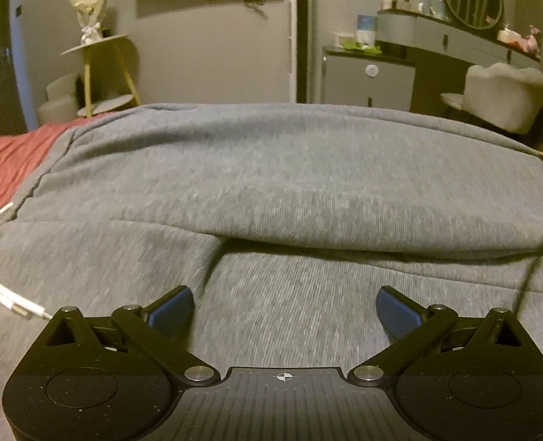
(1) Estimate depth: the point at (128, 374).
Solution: 5.6 centimeters
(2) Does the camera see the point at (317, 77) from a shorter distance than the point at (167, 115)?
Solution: nope
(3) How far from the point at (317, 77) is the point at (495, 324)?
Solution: 144.4 centimeters
